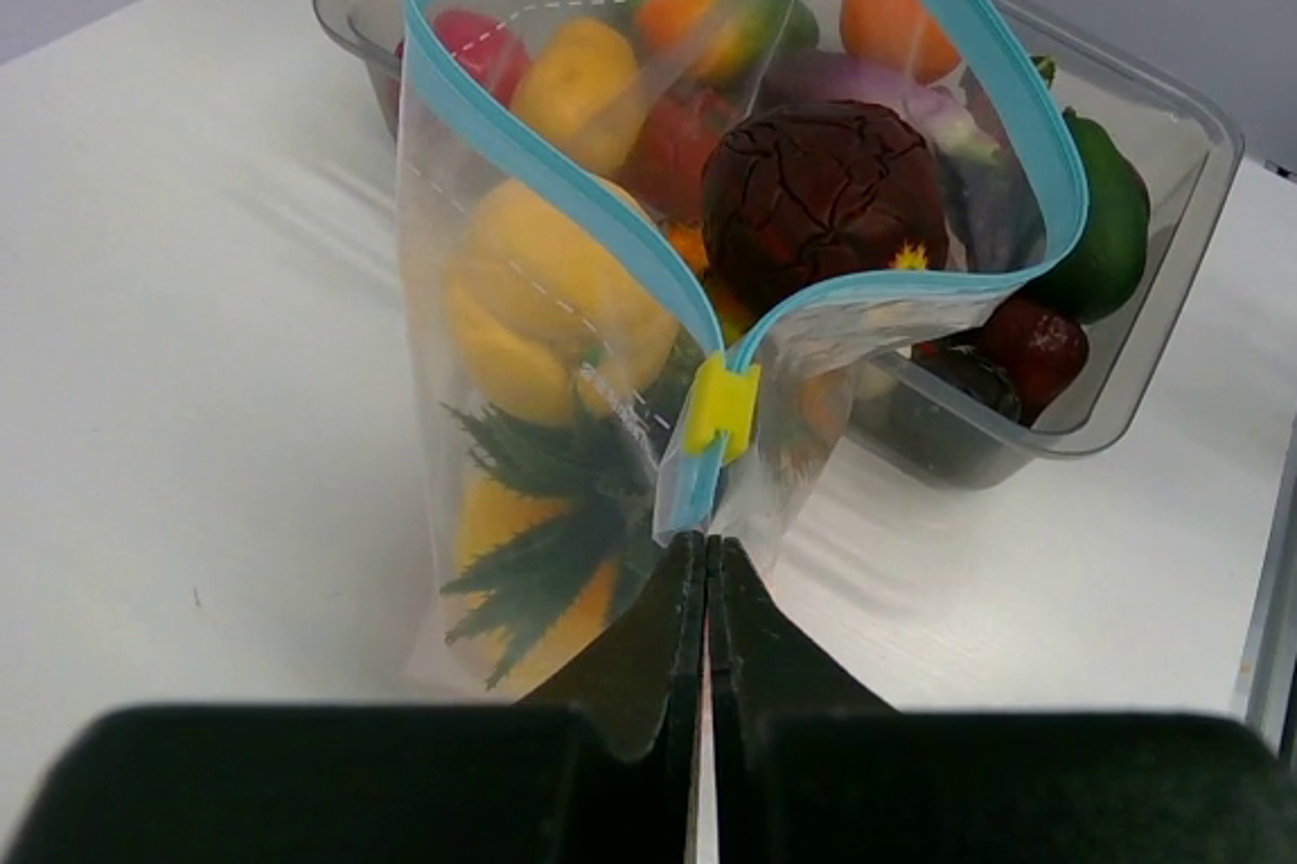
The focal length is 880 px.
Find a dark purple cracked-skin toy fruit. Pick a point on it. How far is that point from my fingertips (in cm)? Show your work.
Where the fingertips would meet: at (713, 562), depth: about 14.9 cm
Dark purple cracked-skin toy fruit: at (822, 192), depth: about 22.2 cm
Forward = object depth - fingertip depth = 22.2 - 14.9 = 7.3 cm
Right of the fingertips: about 2.6 cm
Down from the fingertips: about -8.4 cm
Total distance = sqrt(forward^2 + right^2 + down^2) = sqrt(7.3^2 + 2.6^2 + (-8.4)^2) = 11.4 cm
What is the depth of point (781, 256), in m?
0.226
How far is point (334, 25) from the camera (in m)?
0.401
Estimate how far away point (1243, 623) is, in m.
0.421
